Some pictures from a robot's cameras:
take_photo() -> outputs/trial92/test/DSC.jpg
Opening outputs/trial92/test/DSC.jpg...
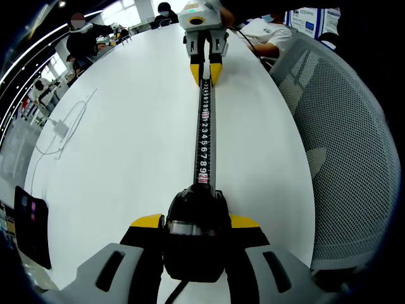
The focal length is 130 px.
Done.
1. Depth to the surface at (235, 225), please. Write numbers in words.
eighty-seven millimetres
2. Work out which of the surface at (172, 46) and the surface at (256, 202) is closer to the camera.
the surface at (256, 202)
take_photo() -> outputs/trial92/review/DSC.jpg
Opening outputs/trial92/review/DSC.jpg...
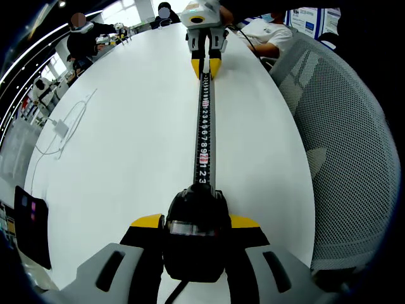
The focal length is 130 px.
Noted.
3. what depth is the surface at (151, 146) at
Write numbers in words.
two hundred six millimetres
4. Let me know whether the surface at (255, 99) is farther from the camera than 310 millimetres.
no
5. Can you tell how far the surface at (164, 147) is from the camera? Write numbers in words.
two hundred two millimetres
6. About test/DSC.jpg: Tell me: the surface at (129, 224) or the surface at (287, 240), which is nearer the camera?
the surface at (287, 240)
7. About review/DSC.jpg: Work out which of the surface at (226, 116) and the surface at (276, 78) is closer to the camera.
the surface at (226, 116)
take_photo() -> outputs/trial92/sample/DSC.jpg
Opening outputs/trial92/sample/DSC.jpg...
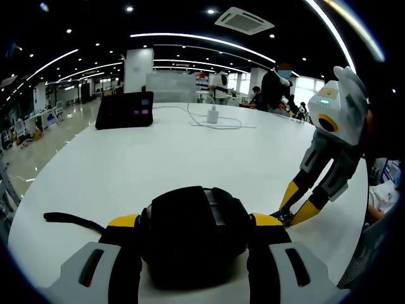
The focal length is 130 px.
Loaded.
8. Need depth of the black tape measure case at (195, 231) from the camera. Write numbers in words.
sixty-nine millimetres
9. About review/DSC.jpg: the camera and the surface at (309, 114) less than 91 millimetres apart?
no
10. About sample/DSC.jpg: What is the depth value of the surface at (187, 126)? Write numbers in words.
four hundred ninety millimetres
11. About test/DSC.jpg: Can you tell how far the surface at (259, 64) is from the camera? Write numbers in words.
two hundred ninety-seven millimetres
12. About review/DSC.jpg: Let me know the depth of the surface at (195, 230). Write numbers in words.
seventy-five millimetres
